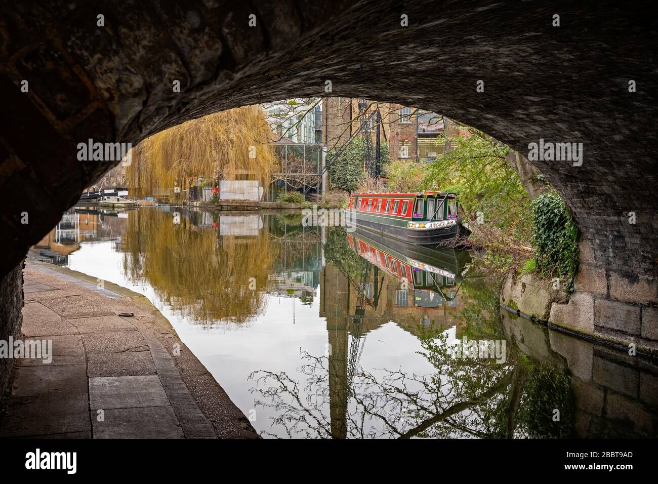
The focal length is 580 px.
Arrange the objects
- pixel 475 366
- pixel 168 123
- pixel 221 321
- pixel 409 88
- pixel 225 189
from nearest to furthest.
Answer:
1. pixel 168 123
2. pixel 409 88
3. pixel 475 366
4. pixel 221 321
5. pixel 225 189

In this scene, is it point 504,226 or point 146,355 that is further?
point 504,226

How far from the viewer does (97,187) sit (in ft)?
206

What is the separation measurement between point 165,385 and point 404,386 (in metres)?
2.75

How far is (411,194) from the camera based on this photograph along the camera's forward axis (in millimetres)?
21781

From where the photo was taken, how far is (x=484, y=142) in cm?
1295

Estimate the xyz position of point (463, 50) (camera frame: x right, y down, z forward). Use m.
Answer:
(0.86, -1.22, 3.69)

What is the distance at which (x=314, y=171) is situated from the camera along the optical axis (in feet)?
144

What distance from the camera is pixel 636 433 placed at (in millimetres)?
5484

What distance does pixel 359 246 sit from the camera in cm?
2162

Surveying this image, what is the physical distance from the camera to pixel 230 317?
952cm

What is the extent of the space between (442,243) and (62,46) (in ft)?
61.7

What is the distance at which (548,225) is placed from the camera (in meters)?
8.95

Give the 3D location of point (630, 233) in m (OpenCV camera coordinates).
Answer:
(3.71, -0.10, 7.16)

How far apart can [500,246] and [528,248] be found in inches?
46.5

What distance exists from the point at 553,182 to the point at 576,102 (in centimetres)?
270

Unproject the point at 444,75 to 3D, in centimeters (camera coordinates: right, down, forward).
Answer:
(87, -125, 436)

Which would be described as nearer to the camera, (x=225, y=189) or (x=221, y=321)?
(x=221, y=321)

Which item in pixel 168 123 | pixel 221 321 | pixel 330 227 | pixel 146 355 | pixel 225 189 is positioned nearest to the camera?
pixel 168 123

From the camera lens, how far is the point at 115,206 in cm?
4772

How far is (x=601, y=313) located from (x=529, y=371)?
1532mm

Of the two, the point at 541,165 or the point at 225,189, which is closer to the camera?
the point at 541,165
